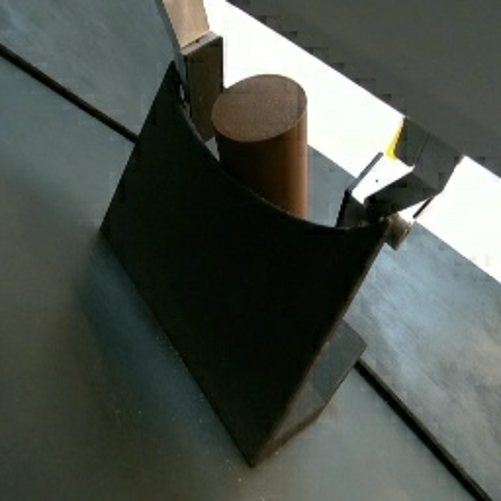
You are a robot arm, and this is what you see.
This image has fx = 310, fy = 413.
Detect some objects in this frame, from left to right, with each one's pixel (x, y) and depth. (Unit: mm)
black curved holder: [253, 296], 112 mm
brown cylinder: [261, 122], 121 mm

